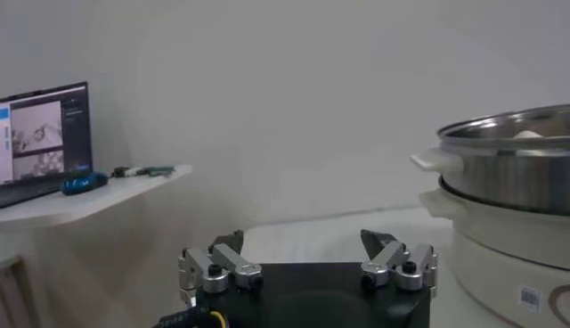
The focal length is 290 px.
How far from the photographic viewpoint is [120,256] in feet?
3.002

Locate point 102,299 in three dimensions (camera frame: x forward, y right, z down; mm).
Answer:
(955, -610, 438)

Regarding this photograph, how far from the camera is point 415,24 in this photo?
68.0cm

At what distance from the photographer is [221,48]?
2.515ft

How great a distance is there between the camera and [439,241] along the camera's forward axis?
554 millimetres

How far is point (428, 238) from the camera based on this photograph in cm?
57.5

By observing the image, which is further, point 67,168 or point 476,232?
point 67,168

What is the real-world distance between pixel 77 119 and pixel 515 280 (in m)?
0.927

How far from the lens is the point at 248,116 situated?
78.5 centimetres

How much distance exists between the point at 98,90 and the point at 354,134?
29.21 inches

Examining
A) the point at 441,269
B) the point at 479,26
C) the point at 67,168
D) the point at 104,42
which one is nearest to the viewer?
the point at 441,269

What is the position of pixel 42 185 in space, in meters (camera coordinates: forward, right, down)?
(0.695, -0.590, 0.046)

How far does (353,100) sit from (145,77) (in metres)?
0.574

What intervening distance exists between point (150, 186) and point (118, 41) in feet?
1.696

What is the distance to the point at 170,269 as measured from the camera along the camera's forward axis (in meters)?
0.896

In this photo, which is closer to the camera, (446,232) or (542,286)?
(542,286)

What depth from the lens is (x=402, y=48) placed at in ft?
2.280

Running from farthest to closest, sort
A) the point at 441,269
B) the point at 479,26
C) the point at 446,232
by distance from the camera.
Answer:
1. the point at 479,26
2. the point at 446,232
3. the point at 441,269

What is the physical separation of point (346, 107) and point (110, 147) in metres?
0.692

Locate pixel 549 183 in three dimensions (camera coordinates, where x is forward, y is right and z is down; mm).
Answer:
(262, 237, 15)

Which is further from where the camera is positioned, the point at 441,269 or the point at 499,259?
the point at 441,269

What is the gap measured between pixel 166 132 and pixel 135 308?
0.588 meters

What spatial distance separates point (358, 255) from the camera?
559 mm
